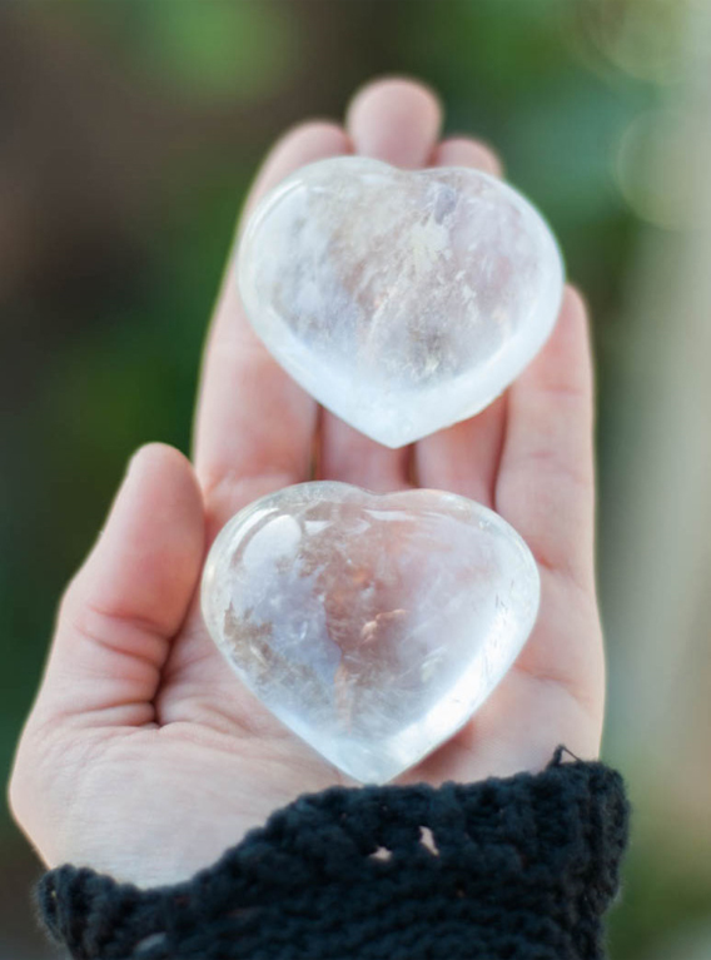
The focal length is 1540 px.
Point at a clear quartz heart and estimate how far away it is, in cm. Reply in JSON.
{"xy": [369, 615], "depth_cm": 27.6}
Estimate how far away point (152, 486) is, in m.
0.286
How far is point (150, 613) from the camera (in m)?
0.288
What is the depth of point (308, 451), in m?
0.330
